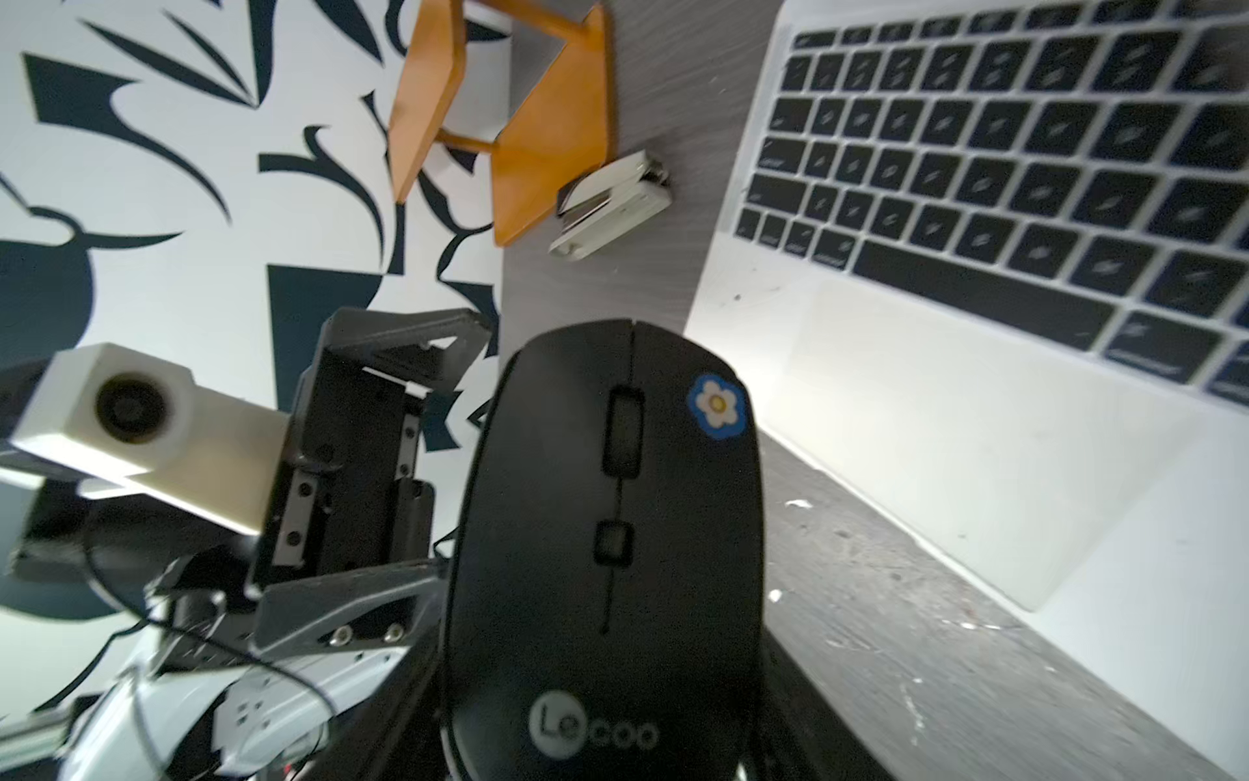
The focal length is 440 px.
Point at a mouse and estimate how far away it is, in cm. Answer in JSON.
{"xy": [605, 608], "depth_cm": 7.3}
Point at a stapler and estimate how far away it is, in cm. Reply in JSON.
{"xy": [618, 196], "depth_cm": 35.5}
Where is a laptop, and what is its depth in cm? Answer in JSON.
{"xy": [973, 299], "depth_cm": 18.4}
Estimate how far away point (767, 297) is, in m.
0.267
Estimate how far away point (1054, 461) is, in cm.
16.6
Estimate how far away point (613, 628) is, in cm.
7.3
